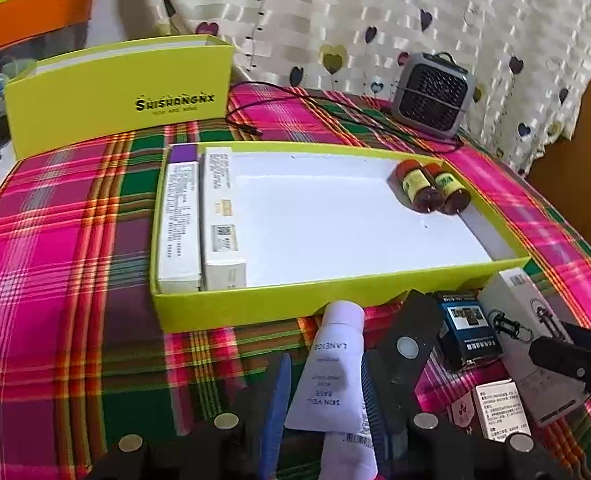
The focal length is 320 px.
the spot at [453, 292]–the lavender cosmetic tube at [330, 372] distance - 4.3 inches
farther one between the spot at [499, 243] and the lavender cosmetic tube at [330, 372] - the spot at [499, 243]
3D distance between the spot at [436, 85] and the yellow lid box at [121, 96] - 17.5 inches
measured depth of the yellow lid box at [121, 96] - 11.7 inches
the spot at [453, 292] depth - 7.7 inches
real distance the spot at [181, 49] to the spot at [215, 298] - 11.6 inches
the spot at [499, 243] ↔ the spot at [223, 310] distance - 9.8 inches
